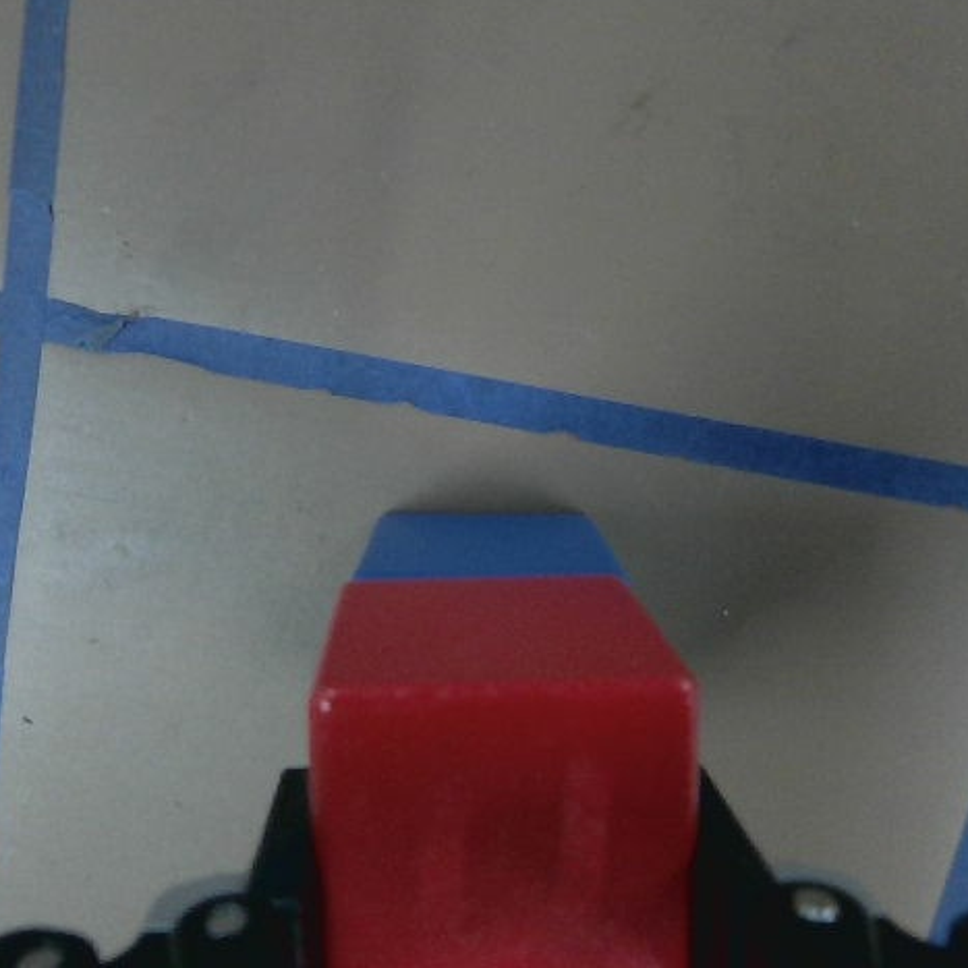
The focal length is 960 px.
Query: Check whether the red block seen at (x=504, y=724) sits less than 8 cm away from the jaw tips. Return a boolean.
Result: True
